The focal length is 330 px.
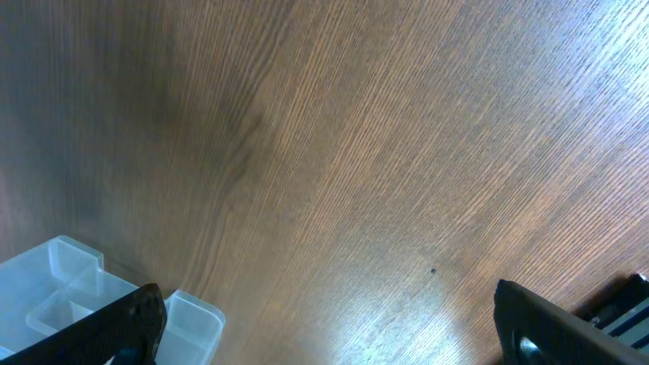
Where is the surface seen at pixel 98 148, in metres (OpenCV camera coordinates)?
(-0.225, -0.033, 0.330)

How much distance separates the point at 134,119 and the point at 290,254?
0.20m

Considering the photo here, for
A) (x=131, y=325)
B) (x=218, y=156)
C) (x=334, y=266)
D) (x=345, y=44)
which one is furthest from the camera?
(x=334, y=266)

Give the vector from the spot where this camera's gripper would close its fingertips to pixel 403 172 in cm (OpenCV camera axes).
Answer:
(6.5, -4.1, 16.5)

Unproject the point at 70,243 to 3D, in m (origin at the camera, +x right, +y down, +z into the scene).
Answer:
(-0.310, 0.077, 0.402)

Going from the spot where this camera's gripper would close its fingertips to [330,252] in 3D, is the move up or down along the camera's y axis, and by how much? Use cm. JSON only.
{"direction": "down", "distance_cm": 3.3}

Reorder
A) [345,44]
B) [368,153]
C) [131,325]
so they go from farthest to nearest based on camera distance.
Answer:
[368,153] > [345,44] > [131,325]

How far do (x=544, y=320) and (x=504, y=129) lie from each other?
0.615ft

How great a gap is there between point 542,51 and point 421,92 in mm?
75

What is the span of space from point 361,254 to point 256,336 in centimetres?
19.2

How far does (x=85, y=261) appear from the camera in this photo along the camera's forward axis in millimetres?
404

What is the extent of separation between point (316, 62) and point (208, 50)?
8.8cm

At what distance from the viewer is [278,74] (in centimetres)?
25.1

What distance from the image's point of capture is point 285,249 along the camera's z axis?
0.33 meters

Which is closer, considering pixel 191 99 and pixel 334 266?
pixel 191 99

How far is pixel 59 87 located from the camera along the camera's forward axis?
1.013 ft

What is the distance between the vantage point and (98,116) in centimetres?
31.2

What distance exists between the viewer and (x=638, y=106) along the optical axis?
203mm

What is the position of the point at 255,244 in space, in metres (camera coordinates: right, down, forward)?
(-0.067, 0.065, 0.334)

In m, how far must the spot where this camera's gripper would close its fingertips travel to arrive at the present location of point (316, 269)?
0.24

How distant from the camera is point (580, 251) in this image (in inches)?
9.93

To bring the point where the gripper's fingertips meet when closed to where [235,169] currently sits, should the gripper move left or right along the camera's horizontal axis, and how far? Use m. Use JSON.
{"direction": "left", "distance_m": 0.078}

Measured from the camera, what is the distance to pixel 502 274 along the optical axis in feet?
0.91

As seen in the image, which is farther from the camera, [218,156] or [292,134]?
[218,156]

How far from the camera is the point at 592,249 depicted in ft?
0.82

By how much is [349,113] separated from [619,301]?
0.854ft

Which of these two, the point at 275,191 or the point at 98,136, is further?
the point at 98,136
